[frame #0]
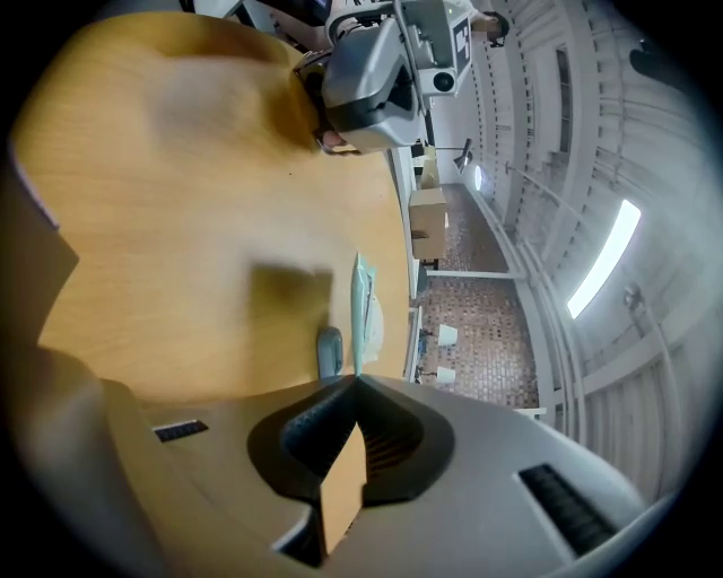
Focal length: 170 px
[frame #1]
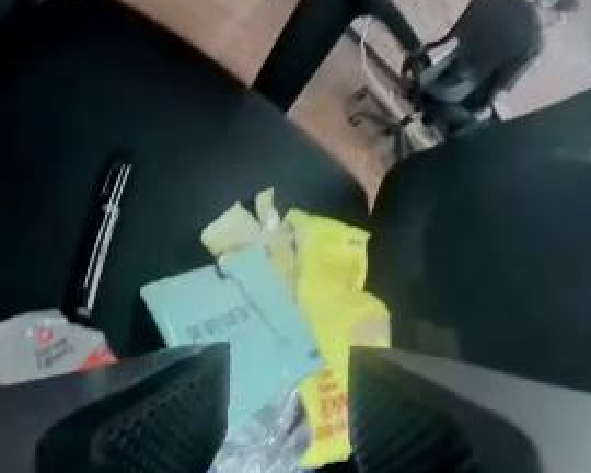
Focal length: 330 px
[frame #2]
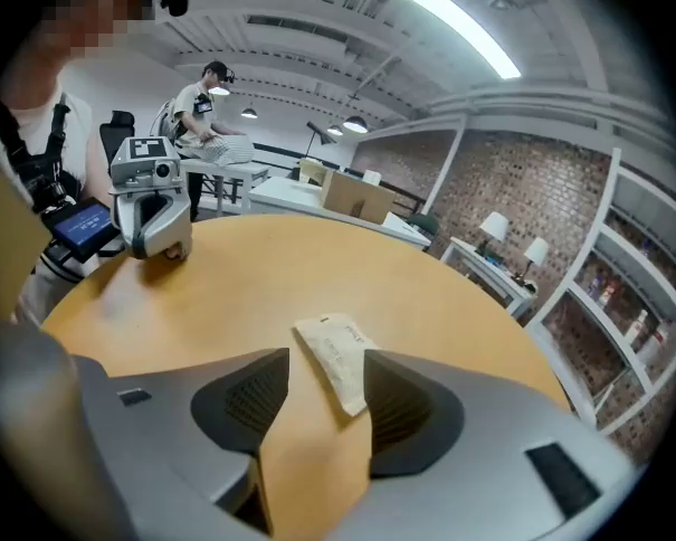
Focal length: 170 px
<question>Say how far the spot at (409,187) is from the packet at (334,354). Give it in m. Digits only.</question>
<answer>3.51</answer>
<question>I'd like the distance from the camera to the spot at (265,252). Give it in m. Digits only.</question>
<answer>0.28</answer>
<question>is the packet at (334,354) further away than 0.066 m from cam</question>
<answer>Yes.</answer>
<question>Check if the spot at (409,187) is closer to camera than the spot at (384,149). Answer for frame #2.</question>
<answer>Yes.</answer>
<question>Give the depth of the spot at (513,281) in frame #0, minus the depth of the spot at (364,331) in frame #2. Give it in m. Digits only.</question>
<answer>2.05</answer>
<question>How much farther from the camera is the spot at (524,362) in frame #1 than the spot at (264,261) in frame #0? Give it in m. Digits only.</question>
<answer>0.18</answer>
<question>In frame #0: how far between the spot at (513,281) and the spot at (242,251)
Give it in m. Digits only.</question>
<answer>3.38</answer>
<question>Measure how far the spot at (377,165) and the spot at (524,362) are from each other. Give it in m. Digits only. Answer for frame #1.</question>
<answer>1.51</answer>
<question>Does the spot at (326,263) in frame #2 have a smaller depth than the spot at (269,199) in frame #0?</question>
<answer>No.</answer>
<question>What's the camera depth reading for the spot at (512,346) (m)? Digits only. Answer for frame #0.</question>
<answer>1.69</answer>
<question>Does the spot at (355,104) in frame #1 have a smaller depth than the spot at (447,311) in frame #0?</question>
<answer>Yes.</answer>
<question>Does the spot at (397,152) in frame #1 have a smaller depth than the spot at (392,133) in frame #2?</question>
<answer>Yes.</answer>
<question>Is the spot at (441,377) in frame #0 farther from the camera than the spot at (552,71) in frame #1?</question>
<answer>No.</answer>
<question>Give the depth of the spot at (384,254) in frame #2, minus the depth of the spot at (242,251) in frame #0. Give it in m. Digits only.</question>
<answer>0.35</answer>
